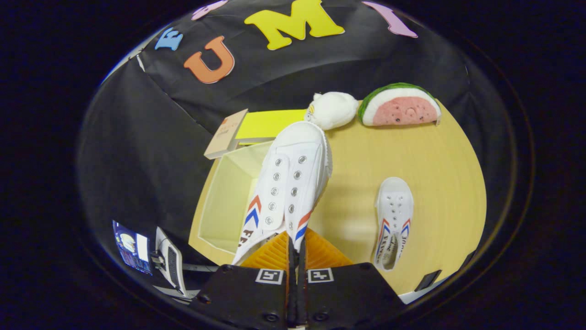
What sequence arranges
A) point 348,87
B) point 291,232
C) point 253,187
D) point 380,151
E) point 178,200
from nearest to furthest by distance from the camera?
point 291,232
point 380,151
point 253,187
point 348,87
point 178,200

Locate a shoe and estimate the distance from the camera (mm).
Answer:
[288, 183], 137 mm

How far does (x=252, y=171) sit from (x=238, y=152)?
0.102 metres

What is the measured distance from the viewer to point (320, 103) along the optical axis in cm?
43.8

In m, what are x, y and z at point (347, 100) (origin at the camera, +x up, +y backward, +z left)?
(0.257, -0.417, -0.164)

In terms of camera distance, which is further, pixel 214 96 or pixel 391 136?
pixel 214 96

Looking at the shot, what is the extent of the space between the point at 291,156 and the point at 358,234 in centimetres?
28.1

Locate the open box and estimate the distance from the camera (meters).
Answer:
(229, 192), 0.393 meters

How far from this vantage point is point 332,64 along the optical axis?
18.45 inches

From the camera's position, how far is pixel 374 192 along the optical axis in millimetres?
335

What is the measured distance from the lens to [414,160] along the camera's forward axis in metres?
0.321

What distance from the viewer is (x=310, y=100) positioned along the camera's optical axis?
0.682 meters

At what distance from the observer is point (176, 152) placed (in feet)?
2.329

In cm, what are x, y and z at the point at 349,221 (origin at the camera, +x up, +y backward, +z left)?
(-14.5, -31.8, -12.4)

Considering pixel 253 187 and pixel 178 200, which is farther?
pixel 178 200

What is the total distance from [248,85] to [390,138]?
2.307 ft

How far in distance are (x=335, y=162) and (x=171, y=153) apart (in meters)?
0.947

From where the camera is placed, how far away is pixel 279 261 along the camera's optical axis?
8.4 cm

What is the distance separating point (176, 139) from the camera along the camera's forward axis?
691 mm
